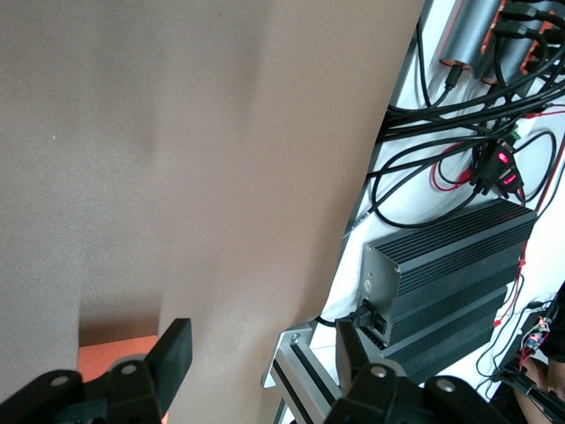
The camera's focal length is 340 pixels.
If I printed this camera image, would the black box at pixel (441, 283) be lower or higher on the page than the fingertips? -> higher
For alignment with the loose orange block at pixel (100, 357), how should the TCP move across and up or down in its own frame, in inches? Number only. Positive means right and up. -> [-5.3, -2.3]
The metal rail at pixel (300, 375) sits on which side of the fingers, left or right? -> right
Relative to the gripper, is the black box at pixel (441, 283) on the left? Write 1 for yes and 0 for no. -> 0
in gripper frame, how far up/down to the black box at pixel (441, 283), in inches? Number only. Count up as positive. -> -1.6
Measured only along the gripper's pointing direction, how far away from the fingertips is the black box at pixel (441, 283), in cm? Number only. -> 24.1
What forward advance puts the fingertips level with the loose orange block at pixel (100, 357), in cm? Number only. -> 9.8
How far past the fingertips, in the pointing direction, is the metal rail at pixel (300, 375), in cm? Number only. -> 16.9
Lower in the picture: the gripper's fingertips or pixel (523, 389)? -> pixel (523, 389)
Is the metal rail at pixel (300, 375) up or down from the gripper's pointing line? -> down
